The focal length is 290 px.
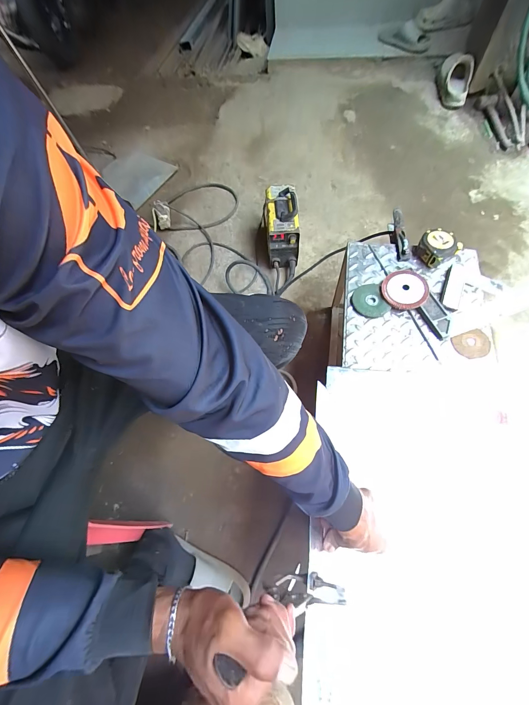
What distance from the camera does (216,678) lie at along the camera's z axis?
0.221 meters

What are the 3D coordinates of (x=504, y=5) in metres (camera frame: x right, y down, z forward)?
(1.064, -1.539, 1.289)

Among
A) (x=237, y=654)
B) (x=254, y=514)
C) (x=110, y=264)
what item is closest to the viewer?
(x=110, y=264)

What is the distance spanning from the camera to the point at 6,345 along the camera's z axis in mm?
169

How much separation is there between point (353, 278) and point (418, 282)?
0.138 m

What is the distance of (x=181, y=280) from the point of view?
20.1cm

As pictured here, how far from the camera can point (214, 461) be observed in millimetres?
804

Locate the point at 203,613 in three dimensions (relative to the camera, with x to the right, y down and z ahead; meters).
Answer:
(-0.052, 0.222, 0.247)

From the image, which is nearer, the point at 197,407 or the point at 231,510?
the point at 197,407

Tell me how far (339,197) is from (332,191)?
0.035 m

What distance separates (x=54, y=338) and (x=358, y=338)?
0.563 metres

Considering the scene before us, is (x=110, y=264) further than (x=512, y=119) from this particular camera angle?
No

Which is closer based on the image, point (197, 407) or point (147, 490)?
point (197, 407)

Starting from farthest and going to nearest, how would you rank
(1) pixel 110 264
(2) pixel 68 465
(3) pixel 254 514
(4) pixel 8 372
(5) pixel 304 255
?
(5) pixel 304 255, (3) pixel 254 514, (2) pixel 68 465, (4) pixel 8 372, (1) pixel 110 264

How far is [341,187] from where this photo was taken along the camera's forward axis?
1162 mm

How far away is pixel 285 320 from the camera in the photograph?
40.8 cm

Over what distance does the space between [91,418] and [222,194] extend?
111.1 cm

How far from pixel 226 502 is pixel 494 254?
1233 mm

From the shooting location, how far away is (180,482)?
797 mm

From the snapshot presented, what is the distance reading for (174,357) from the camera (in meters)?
0.198

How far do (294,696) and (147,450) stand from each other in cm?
62.8

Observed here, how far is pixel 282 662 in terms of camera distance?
22.2 cm

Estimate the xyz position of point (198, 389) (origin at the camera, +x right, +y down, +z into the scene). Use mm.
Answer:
(-49, 28, 219)
